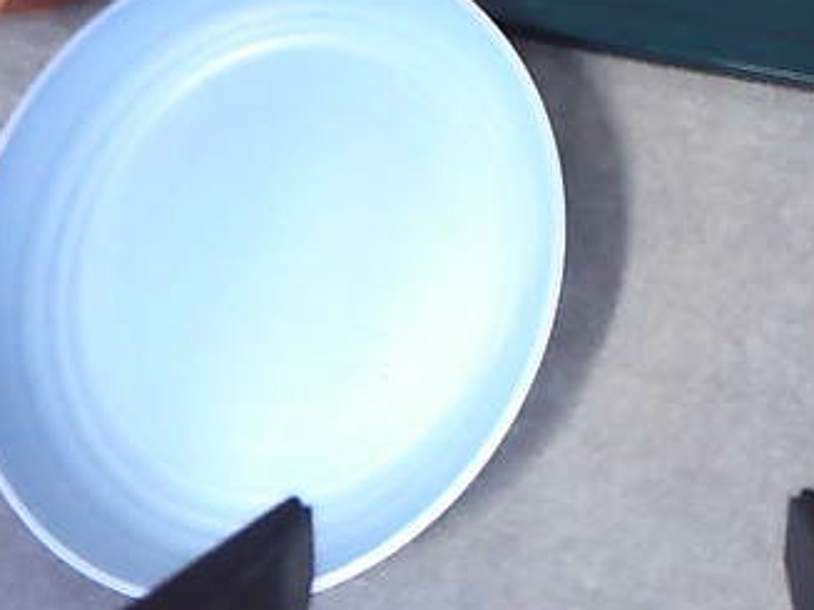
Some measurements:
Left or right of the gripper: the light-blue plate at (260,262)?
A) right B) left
B
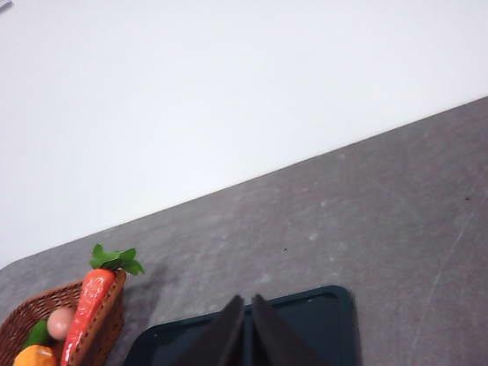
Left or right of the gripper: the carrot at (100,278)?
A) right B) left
B
